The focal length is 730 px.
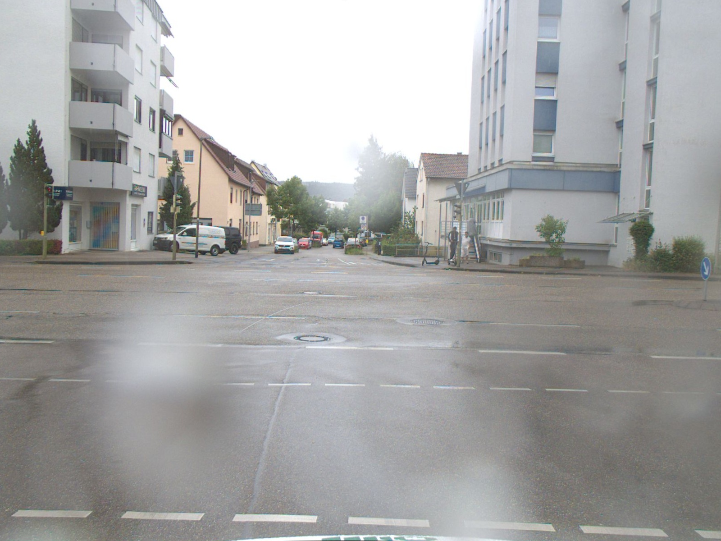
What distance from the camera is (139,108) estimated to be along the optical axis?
137ft

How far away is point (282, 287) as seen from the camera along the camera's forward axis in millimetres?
22467

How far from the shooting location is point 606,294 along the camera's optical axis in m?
22.7

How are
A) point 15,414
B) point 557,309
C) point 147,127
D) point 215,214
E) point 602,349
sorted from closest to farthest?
point 15,414
point 602,349
point 557,309
point 147,127
point 215,214

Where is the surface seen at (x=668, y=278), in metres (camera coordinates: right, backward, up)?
(12.07, -28.91, -0.31)

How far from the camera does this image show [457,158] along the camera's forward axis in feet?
256

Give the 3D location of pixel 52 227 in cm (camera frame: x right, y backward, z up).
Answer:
(-1414, -3304, 186)

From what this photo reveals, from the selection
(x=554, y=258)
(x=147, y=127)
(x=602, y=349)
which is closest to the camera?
(x=602, y=349)

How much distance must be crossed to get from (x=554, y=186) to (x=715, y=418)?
31.2 metres

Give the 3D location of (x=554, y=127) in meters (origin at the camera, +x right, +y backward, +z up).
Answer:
(9.92, -37.49, 6.96)

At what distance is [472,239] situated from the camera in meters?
39.9

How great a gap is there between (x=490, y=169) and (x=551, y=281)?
18615 millimetres

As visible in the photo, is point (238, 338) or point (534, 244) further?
point (534, 244)

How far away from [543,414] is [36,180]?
30778 mm

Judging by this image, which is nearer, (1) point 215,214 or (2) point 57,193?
(2) point 57,193

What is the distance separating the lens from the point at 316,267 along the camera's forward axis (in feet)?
105

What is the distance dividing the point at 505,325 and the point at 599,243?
23875mm

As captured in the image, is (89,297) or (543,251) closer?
(89,297)

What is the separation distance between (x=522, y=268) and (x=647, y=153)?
7.83 metres

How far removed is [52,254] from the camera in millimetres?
33840

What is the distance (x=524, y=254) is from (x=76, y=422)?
108ft

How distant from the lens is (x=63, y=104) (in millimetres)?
34500

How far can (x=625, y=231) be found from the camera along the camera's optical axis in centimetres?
3588
